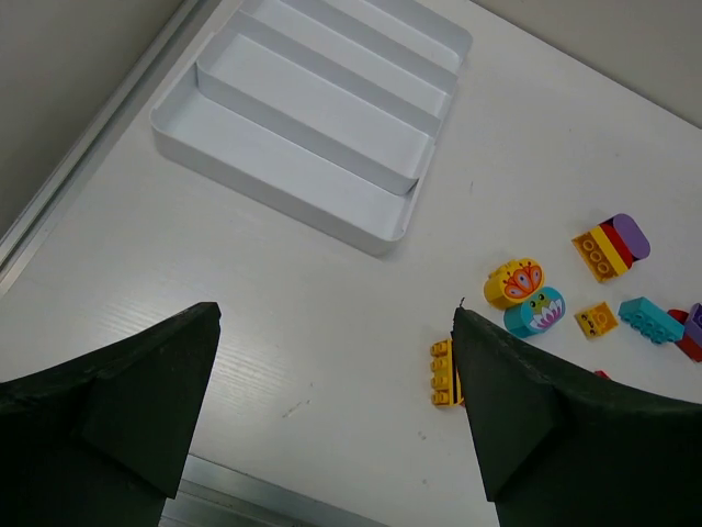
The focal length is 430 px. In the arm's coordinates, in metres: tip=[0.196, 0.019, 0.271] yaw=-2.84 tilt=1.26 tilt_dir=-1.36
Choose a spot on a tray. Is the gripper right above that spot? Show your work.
Tray: at (329, 206)
Where the gripper would land: (261, 386)
Offset right in the image ≈ 0.055 m
Offset up in the image ≈ 0.186 m
Image right, in the arm's axes = (cos(yaw), sin(yaw)) = (cos(-2.84), sin(-2.84)) = (-0.955, -0.297)
Image up, in the arm's axes = (-sin(yaw), cos(yaw)) = (0.297, -0.955)
Move = offset right × image right + offset up × image up = 0.055 × (-0.955, -0.297) + 0.186 × (0.297, -0.955) = (0.003, -0.194) m
Target = tip + move = (0.196, 0.019) + (0.003, -0.194) = (0.199, -0.175) m
Length of the move = √(0.003² + (-0.194)²) = 0.194 m
Lined up (within 0.02 m)? 0.194 ≥ 0.02, so no
